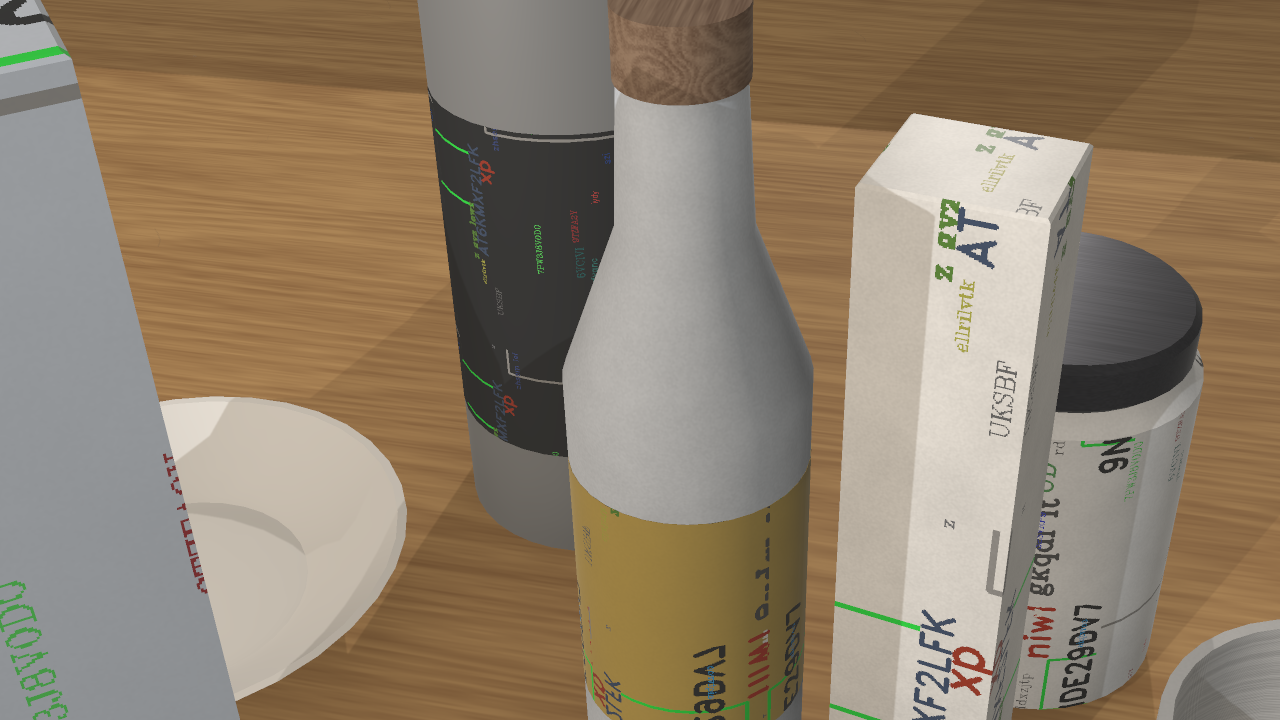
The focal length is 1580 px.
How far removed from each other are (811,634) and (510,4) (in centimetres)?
21.5

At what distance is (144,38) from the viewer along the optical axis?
911 mm

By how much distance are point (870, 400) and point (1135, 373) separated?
85 millimetres

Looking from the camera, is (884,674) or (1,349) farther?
(884,674)

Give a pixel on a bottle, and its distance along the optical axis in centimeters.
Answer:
(688, 397), 35.0 centimeters

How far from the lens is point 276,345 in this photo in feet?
2.108

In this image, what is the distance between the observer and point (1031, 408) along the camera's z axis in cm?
34.4

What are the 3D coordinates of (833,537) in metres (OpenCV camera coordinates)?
(0.065, 0.060, 0.534)

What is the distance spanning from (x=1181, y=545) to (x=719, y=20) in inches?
11.67

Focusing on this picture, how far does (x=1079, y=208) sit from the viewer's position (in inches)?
13.43

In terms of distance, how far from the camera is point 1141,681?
47.6cm

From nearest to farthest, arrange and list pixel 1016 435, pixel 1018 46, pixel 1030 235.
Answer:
pixel 1030 235
pixel 1016 435
pixel 1018 46

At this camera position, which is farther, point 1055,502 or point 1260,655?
point 1055,502

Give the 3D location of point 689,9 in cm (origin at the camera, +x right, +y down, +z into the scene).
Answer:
(1.0, -7.1, 32.0)

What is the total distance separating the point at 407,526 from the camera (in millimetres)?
547

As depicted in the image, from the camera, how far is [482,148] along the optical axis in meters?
0.456

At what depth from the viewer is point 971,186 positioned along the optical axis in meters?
0.325

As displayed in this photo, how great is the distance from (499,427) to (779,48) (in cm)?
42.0
